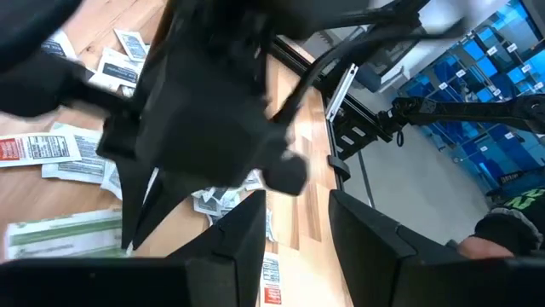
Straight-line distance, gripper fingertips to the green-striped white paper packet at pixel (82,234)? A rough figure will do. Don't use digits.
Eight inches.

